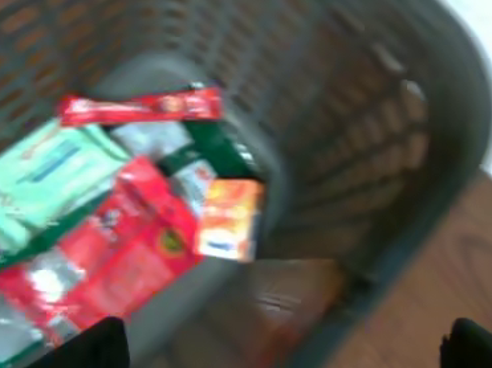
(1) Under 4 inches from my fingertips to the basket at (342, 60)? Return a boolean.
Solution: false
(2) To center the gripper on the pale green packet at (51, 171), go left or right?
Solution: In the photo, the pale green packet at (51, 171) is found to the left of the gripper.
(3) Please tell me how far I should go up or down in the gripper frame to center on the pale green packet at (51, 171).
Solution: For the arm to point straight at the pale green packet at (51, 171), its up/down shift in the gripper frame is 7.8 centimeters down.
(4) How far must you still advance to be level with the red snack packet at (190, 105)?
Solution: The axial distance from the jaws to the red snack packet at (190, 105) is 35.3 centimeters.
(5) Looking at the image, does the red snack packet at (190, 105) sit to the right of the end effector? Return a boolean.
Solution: false
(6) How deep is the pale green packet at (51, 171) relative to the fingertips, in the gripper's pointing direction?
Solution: In the pointing direction, the distance still to close between the jaws and the pale green packet at (51, 171) is 27.5 centimeters.
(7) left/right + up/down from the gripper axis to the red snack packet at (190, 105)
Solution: Aligning the claw with the red snack packet at (190, 105) in the end effector's frame takes 9.4 centimeters left and 4.0 centimeters down.
